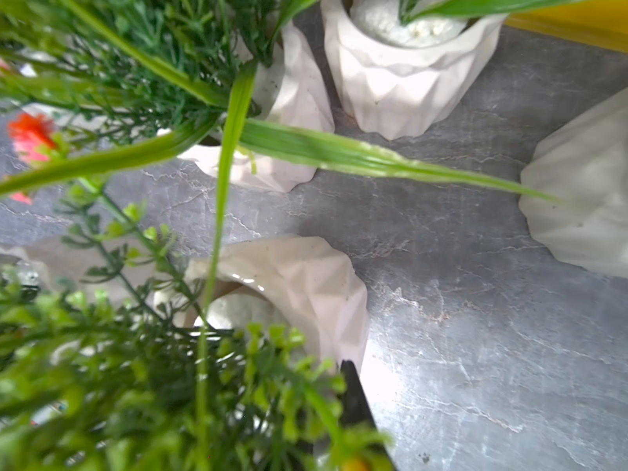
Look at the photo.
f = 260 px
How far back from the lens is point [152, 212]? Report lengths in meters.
Looks like 0.226 meters.
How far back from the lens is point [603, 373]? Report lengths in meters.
Looks like 0.160 meters.
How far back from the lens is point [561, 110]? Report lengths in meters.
Looks like 0.162 meters.
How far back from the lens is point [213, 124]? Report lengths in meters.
Looks like 0.103 meters.
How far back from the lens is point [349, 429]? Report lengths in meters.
Looks like 0.062 meters.
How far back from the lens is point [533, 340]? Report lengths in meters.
Looks like 0.168 meters.
